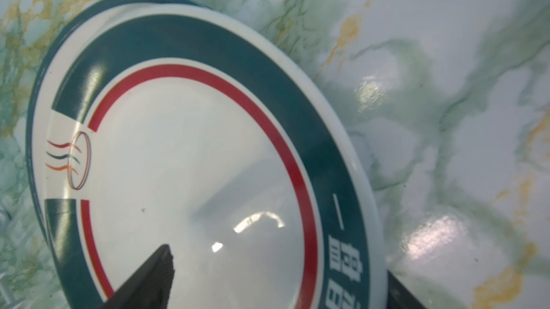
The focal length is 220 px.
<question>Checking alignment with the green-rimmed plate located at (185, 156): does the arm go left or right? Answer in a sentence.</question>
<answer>Relative to the end effector, the green-rimmed plate located at (185, 156) falls on the left.</answer>
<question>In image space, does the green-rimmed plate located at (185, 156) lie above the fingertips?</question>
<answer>Yes.</answer>
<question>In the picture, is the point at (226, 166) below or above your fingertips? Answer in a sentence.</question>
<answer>In the picture, the point at (226, 166) is above the fingertips.</answer>
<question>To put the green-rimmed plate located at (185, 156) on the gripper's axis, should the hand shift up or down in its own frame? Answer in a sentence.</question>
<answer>For pointing at the green-rimmed plate located at (185, 156), the required vertical shift in the tool frame is up.</answer>
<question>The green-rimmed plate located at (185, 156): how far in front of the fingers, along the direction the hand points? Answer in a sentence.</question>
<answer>The approach-axis offset between the TCP and the green-rimmed plate located at (185, 156) is 1.4 inches.</answer>
